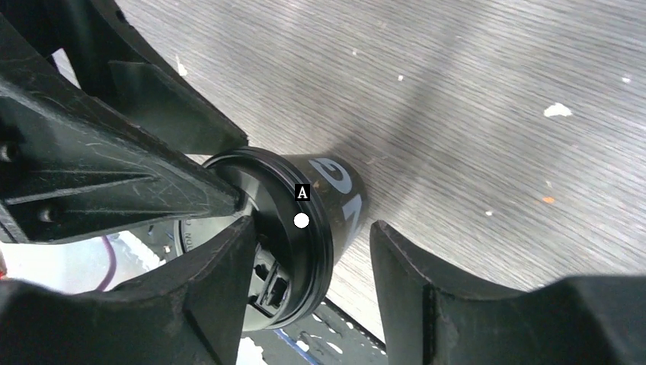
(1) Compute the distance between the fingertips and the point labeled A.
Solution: 0.4 inches
